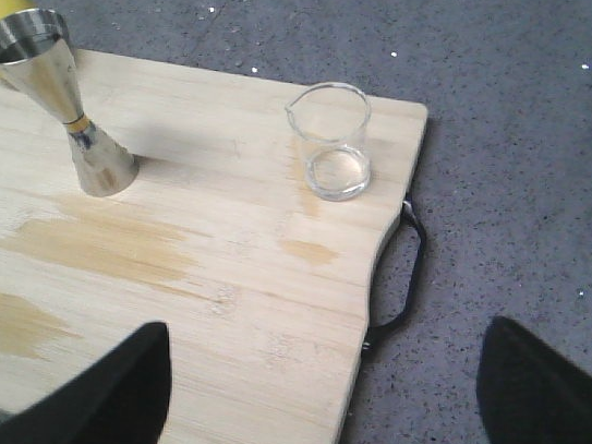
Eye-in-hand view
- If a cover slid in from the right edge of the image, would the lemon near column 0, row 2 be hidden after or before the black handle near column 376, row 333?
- after
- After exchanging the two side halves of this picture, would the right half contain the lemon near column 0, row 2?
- yes
